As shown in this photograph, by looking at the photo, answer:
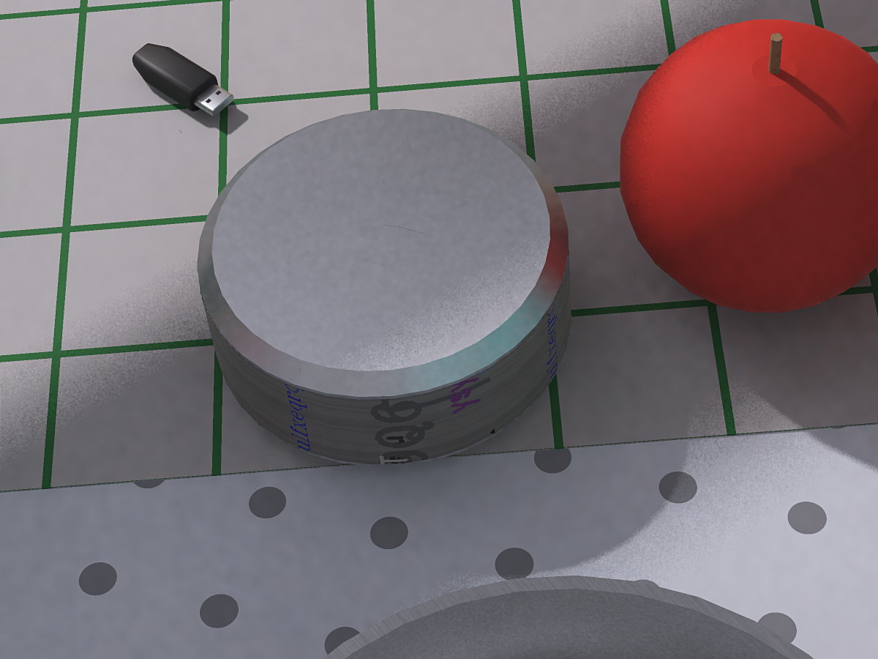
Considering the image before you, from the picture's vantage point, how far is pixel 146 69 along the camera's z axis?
56.9 cm

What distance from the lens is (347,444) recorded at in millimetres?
486

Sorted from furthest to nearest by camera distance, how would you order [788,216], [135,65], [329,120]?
[135,65]
[329,120]
[788,216]

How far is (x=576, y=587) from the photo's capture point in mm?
429

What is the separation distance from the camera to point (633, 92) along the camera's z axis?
0.561m

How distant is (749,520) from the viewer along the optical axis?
481 millimetres

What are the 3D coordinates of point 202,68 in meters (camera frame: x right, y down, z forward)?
(-0.062, -0.068, 0.567)

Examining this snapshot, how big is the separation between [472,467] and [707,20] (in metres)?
0.153

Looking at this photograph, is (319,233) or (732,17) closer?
(319,233)

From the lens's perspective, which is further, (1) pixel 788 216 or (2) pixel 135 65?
(2) pixel 135 65

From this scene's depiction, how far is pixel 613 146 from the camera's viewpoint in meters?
0.550

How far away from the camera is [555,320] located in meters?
0.489

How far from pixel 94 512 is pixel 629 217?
0.140 metres

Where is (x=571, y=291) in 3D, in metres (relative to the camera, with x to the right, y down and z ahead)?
(0.032, -0.009, 0.523)

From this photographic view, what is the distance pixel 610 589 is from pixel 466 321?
7.6cm

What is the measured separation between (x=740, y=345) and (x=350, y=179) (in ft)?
0.325

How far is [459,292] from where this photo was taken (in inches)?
18.90
